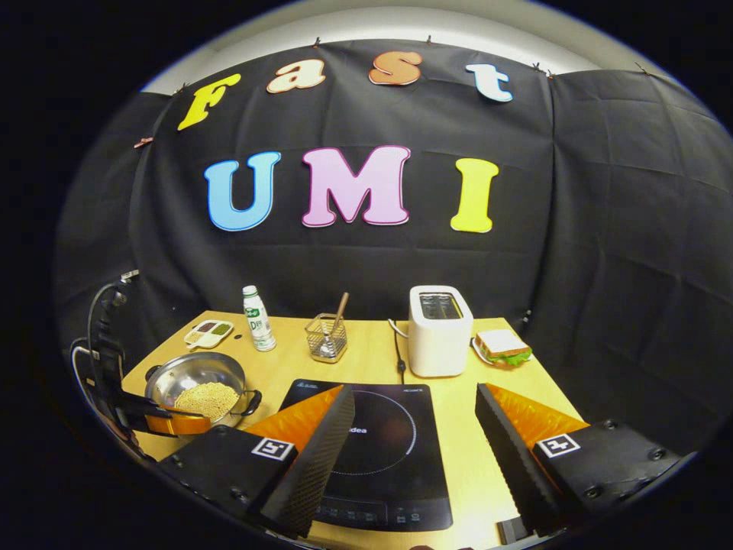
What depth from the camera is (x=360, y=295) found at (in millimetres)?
934

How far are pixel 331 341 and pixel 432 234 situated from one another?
55.3cm

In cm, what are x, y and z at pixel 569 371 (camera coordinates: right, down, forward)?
(83.7, 47.5, 68.3)

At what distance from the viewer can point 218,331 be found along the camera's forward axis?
2.310 feet

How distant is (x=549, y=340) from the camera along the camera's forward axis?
81.5 centimetres

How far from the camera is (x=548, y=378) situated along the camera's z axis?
1.312ft

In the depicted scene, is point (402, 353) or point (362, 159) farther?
point (362, 159)

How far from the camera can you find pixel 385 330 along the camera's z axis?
75.2cm

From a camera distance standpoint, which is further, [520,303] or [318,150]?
[520,303]

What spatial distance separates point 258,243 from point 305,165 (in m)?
0.37

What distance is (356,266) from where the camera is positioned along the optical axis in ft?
2.95

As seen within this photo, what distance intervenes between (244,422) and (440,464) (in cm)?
38.9

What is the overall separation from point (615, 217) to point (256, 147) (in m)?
1.37

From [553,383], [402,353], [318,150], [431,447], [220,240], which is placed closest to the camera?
[431,447]

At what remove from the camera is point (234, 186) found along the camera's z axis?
0.80 meters

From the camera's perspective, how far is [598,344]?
1.847 ft

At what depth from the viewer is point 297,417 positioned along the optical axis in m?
0.10

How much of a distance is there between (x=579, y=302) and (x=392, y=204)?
0.85m

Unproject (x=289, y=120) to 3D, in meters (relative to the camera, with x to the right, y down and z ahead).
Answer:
(-0.334, -0.667, 0.725)

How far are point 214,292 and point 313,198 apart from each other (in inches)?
24.60

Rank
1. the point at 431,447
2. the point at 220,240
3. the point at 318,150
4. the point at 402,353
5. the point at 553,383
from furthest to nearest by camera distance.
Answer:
1. the point at 220,240
2. the point at 318,150
3. the point at 402,353
4. the point at 553,383
5. the point at 431,447

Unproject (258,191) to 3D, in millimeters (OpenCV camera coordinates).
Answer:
(-425, -354, 812)

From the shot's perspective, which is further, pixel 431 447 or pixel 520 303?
pixel 520 303
